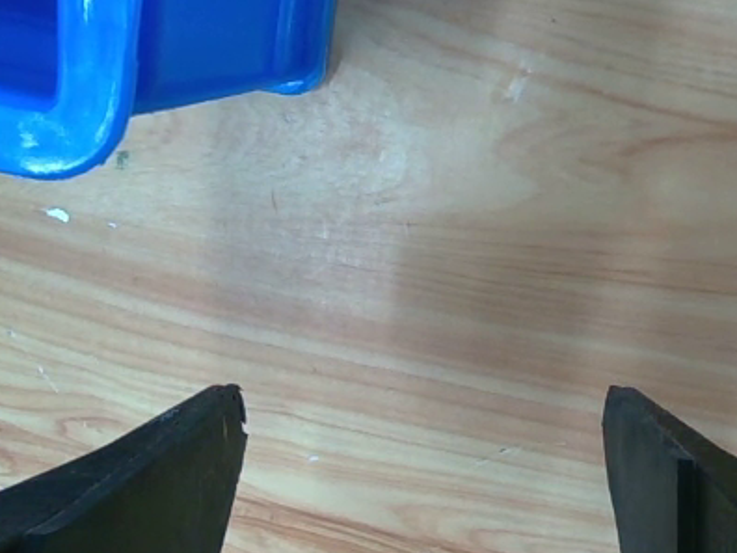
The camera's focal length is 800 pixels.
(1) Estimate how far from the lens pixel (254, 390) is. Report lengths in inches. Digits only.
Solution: 8.4
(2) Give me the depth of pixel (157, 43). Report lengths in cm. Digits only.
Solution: 11.4
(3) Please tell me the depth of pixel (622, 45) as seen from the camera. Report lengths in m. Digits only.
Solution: 0.160
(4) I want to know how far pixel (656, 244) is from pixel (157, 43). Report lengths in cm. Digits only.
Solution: 10.9
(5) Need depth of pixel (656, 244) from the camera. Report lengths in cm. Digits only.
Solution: 16.9
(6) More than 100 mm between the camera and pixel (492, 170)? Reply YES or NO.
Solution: YES
